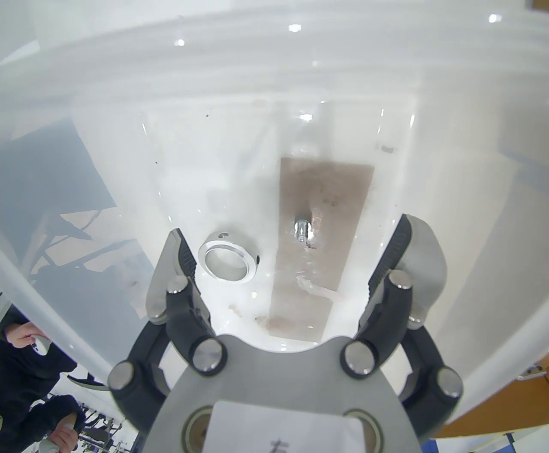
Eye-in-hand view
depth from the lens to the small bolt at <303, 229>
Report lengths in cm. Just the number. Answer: 15.8
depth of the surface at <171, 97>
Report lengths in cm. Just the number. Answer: 11.8
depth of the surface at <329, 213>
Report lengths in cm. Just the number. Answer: 15.2
